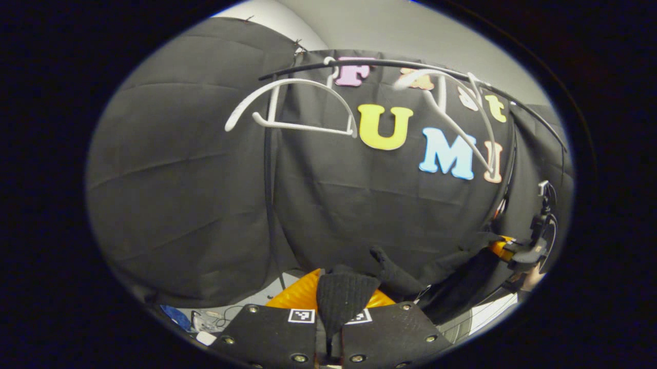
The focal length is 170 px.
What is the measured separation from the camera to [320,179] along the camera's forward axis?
39.80 inches

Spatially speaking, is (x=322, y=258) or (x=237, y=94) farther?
(x=322, y=258)

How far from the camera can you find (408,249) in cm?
95.0

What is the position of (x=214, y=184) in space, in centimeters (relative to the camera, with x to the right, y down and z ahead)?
(-57.7, -1.2, 68.4)

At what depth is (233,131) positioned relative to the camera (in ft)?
2.299

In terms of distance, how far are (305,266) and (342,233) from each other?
531mm

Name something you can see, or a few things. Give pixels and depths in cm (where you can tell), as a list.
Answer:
- black rail [406,64]
- black knit garment [343,300]
- black cloth wall [195,195]: 59.4 cm

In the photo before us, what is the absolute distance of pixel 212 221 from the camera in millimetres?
704

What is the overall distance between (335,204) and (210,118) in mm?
909

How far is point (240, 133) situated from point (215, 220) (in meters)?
0.548

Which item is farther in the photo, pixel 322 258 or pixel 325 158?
pixel 322 258

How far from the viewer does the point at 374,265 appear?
3.409ft

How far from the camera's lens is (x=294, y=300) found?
7.8 cm

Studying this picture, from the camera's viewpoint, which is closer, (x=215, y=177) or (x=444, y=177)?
(x=215, y=177)

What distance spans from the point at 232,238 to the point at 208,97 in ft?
2.932

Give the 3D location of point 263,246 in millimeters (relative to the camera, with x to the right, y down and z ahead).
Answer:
(-469, 492, 1046)

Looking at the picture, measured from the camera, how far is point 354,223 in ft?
3.382

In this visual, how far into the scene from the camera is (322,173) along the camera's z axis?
3.283 feet
